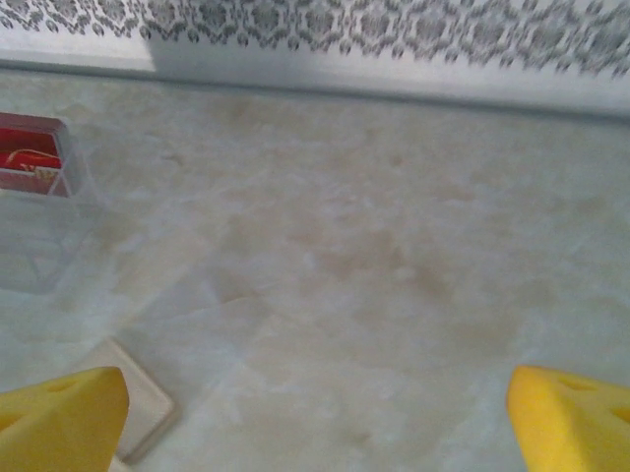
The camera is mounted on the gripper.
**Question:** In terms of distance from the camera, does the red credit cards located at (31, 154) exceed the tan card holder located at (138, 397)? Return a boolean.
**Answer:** true

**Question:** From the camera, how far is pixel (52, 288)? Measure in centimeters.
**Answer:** Estimated at 31.4 cm.

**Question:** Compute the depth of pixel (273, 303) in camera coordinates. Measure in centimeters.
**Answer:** Estimated at 30.6 cm.

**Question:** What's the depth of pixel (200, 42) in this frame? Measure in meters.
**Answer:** Close to 0.457 m.

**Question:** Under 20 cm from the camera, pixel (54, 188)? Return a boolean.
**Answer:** false

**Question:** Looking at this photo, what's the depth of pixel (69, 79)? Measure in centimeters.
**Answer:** It's 47.9 cm away.

